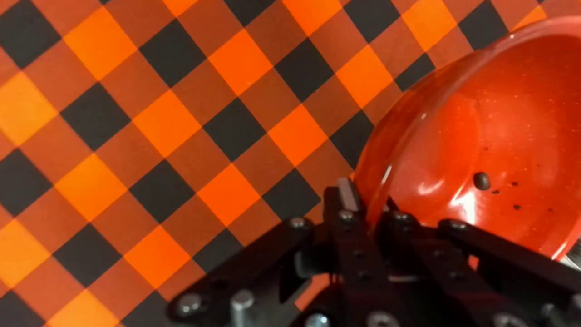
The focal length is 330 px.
Is the point at (366,18) less than 42 cm away from where the picture was taken? True or false?
True
Is the point at (162,184) less than 20 cm away from where the picture was taken? True or false?
False
Is the point at (314,221) less than 10 cm away from where the picture was taken? True or false?
False
Is the point at (337,14) less than 40 cm away from where the picture was taken? True or false?
True
Is the point at (473,275) less than 4 cm away from where the picture was taken? True or false?
False
